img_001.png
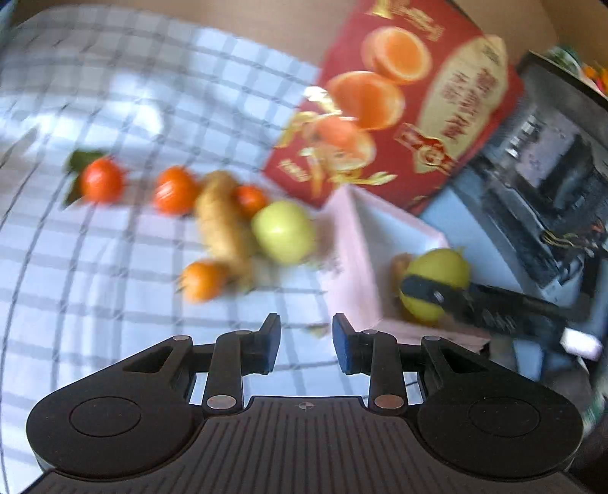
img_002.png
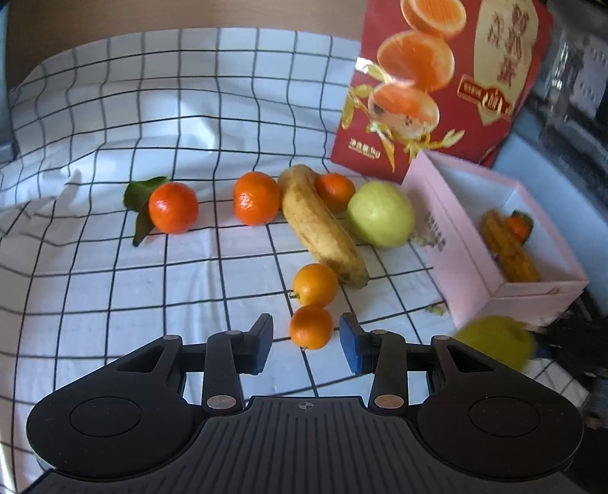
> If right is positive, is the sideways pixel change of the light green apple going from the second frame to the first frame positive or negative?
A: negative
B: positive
A
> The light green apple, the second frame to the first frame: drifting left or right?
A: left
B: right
A
